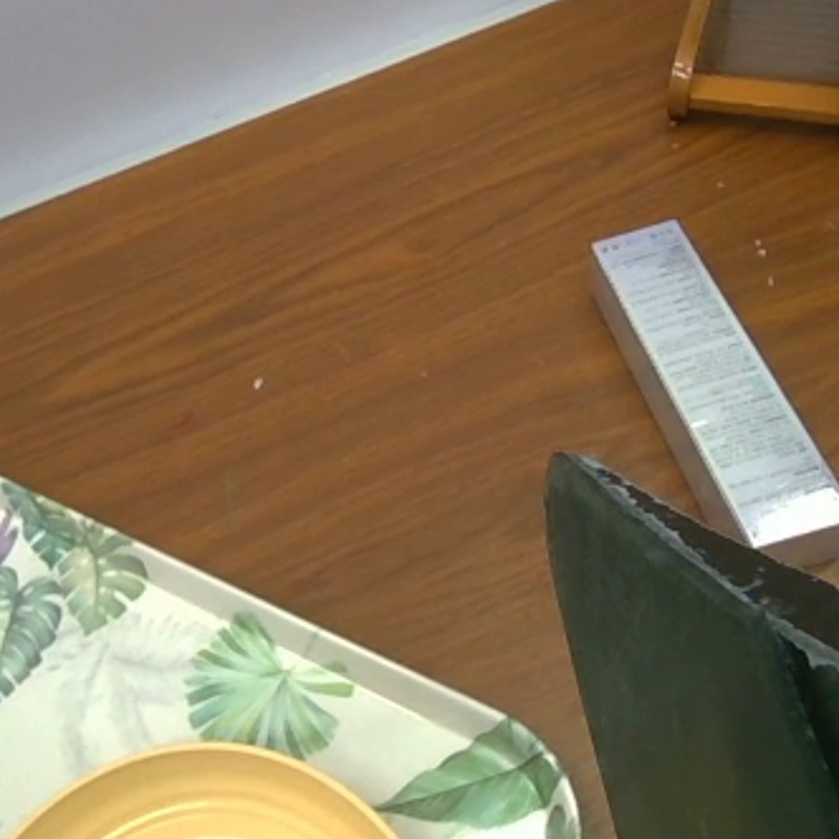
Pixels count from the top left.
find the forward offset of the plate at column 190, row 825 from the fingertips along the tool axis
2.5 centimetres.
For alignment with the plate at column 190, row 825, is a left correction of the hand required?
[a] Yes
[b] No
a
